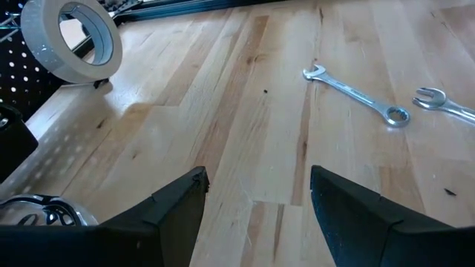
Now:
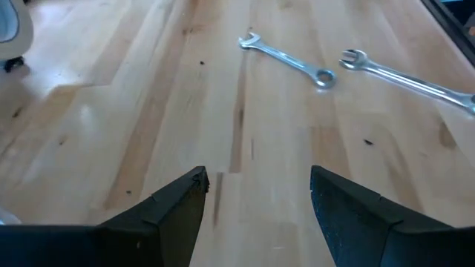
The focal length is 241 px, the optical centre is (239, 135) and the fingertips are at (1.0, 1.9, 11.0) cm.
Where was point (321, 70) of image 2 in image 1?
[393, 108]
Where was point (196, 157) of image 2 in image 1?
[257, 185]
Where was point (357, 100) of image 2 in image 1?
[435, 143]
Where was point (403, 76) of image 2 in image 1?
out of view
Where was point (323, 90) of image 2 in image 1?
[394, 128]
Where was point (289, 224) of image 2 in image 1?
out of view
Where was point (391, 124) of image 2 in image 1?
out of view
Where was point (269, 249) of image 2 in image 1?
out of view
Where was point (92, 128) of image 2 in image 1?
[160, 146]
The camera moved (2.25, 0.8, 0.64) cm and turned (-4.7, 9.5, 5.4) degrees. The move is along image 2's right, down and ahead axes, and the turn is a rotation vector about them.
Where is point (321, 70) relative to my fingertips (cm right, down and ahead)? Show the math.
Same point in image 1: (393, 108)
Lens distortion: small
Without the rotation = (393, 108) rotated by (4.7, -9.5, -5.4) degrees = (340, 79)
Shift in x = 340 - 321 = 19 px
Pixels from centre = 340 - 239 = 101 px
Depth = (focal length * move right - pixels from centre * move ahead) / shift = (241 * 2.25 - 101 * 0.64) / 19 = (542.25 - 64.64) / 19 = 477.61 / 19 = 25.1 cm
Right of the camera = (x - centre x) * depth / focal length = (321 - 239) * 25.1 / 241 = 8.5 cm
Down from the camera = (y - centre y) * depth / focal length = (70 - 135) * 25.1 / 241 = -6.8 cm
Offset = (right, down, depth) - fingertips = (8.5, -6.8, 25.1) - (1.0, 1.9, 11.0) = (7.5, -8.7, 14.1) cm
Would closing now pinch that exact spot? no
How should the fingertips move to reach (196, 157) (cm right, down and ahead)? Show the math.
Same point in image 1: (257, 185)
Lens distortion: small
Without the rotation = (257, 185) rotated by (4.7, -9.5, -5.4) degrees = (221, 165)
Shift in x = 221 - 196 = 25 px
Pixels from centre = 221 - 239 = -18 px
Depth = (focal length * move right - pixels from centre * move ahead) / shift = (241 * 2.25 - (-18) * 0.64) / 25 = (542.25 - (-11.52)) / 25 = 553.77 / 25 = 22.2 cm
Right of the camera = (x - centre x) * depth / focal length = (196 - 239) * 22.2 / 241 = -4.0 cm
Down from the camera = (y - centre y) * depth / focal length = (157 - 135) * 22.2 / 241 = 2.0 cm
Offset = (right, down, depth) - fingertips = (-4.0, 2.0, 22.2) - (1.0, 1.9, 11.0) = (-5.0, 0.1, 11.2) cm
Would closing now pinch that exact spot? no
